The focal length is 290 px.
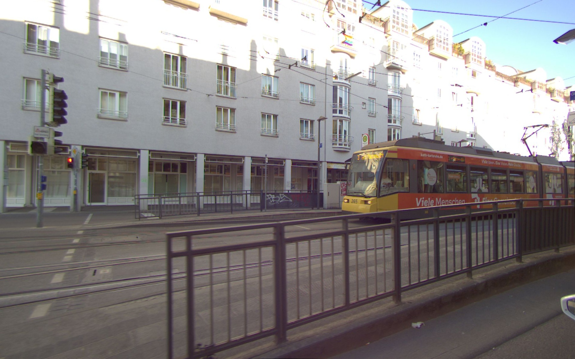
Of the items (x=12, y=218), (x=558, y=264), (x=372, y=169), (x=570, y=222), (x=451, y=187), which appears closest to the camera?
(x=558, y=264)

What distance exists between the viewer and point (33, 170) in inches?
682

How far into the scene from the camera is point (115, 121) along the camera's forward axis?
1685 cm

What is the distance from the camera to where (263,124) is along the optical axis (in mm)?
21615

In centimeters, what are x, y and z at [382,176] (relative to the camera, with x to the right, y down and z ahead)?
(356, -20, 1129)

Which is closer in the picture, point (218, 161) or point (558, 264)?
point (558, 264)

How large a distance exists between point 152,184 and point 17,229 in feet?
28.5

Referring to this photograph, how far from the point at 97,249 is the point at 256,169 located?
59.2ft

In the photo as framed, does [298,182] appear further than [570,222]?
Yes

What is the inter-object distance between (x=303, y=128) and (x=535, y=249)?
1969 centimetres

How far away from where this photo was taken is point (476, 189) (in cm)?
1364

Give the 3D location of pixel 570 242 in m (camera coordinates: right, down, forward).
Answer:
(5.09, 1.07, 5.35)

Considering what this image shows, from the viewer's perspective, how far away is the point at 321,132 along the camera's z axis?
24.1 metres

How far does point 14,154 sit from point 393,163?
20.6m

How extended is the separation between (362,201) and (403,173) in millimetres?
1955

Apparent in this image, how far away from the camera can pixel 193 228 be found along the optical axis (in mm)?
10298

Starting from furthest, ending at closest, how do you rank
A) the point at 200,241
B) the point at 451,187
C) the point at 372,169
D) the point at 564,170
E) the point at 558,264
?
the point at 564,170
the point at 451,187
the point at 372,169
the point at 200,241
the point at 558,264

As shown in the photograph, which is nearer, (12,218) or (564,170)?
(12,218)

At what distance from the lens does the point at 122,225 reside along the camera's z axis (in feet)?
42.6

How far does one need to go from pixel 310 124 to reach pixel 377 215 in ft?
46.9

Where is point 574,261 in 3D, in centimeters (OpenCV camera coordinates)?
(514, 138, 532)

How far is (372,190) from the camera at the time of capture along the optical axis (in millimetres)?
11388

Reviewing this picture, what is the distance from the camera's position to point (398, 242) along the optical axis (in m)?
3.09
